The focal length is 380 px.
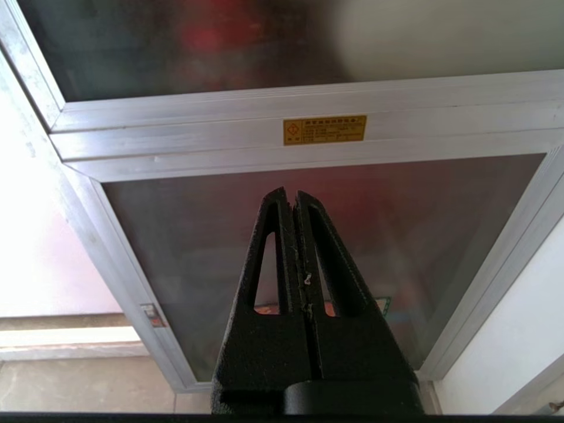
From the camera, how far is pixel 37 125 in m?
0.403

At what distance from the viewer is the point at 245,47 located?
35.8 cm

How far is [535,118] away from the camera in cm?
42.7

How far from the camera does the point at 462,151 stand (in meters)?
0.451

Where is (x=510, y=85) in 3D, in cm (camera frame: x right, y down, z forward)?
(23.3, -12.9, 40.0)

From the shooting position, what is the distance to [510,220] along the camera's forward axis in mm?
552

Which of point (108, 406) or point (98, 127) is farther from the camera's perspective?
point (108, 406)

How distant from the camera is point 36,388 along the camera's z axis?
115.6cm

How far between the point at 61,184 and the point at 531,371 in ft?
2.517

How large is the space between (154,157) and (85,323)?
0.905 metres

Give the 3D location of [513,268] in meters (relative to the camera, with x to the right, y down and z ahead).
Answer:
(0.372, 0.091, 0.631)

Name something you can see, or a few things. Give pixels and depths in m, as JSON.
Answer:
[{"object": "white wall", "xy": [557, 306], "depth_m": 0.569}]

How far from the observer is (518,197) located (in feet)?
1.701

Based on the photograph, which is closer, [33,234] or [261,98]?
[261,98]

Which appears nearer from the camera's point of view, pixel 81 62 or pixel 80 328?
pixel 81 62

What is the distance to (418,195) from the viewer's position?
507mm

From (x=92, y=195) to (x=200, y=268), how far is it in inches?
7.98

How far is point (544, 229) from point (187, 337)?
2.134ft
